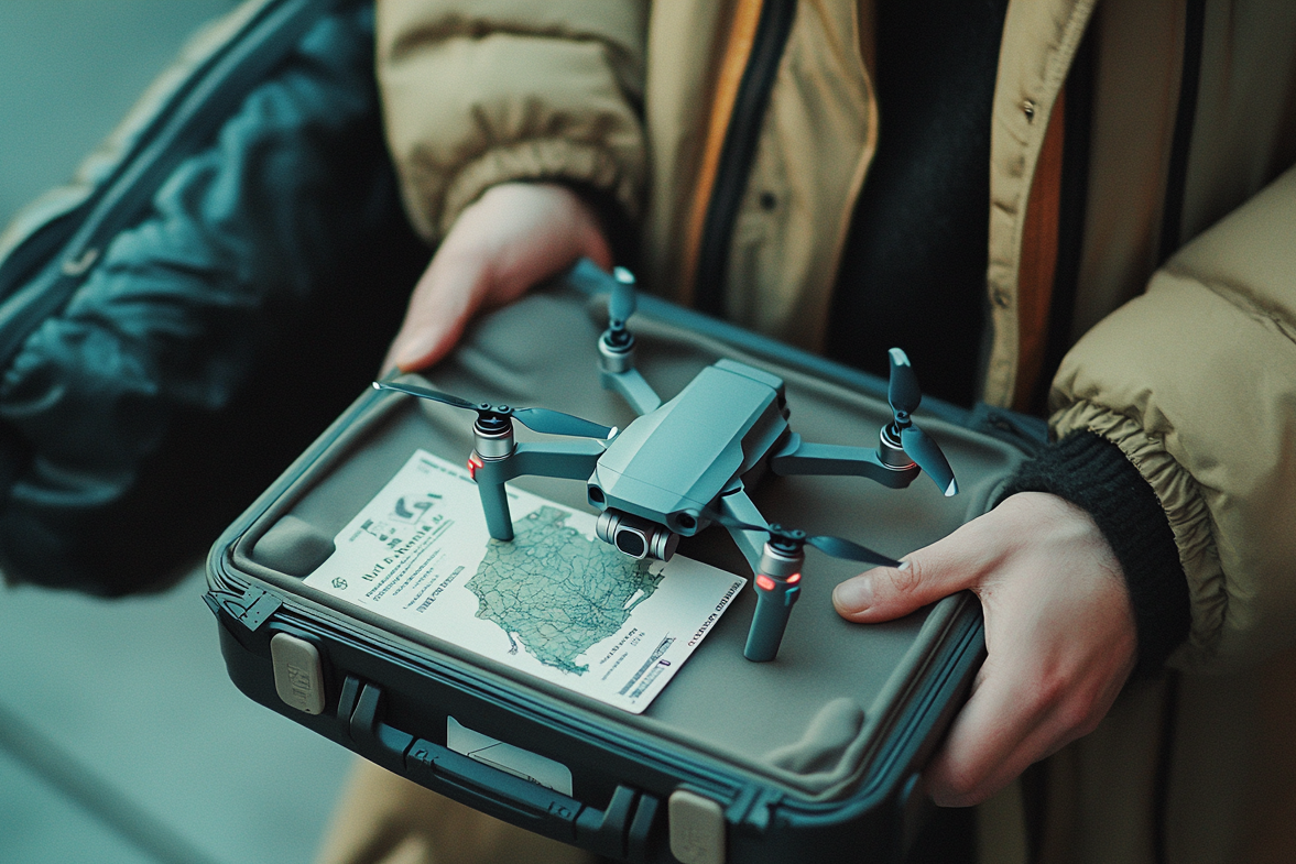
Question: Quick one: depth of the white document? Measure in centimeters. Digits only.
Answer: 61.2

Question: How far do you reckon the black sweater cuff at [1124, 533] is from the case handle at [494, 783]? Measure in centimeters. Digits only.
Answer: 27.0

Question: Checking: how far is the case handle from my camera right now? Measure in centimeters. Digits only.
Answer: 59.1

Question: Tell me the distance between the camera and the black sweater cuff. Measure in centimeters. Digits only.
Answer: 60.8

